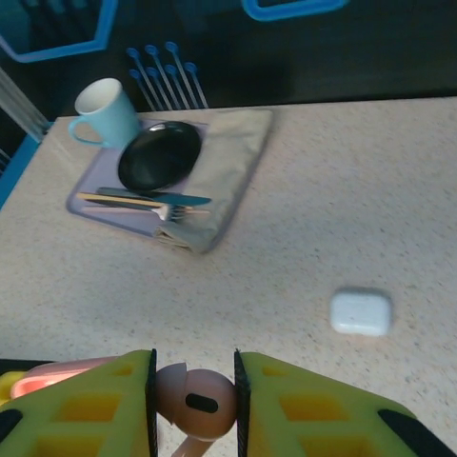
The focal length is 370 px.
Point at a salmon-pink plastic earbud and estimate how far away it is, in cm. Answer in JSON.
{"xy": [195, 399], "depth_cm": 8.4}
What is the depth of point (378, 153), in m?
0.49
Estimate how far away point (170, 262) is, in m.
0.52
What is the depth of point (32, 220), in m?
0.68
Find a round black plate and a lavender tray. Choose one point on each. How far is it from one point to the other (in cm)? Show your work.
Round black plate: at (162, 156), depth ≈ 61.9 cm
Lavender tray: at (102, 171), depth ≈ 66.9 cm
Difference across the image ≈ 11.3 cm
Depth difference = 66.9 − 61.9 = 5.0 cm
Straight-line distance = √(difference across the image² + depth difference²) = √(11.3² + 5.0²) = 12.4 cm
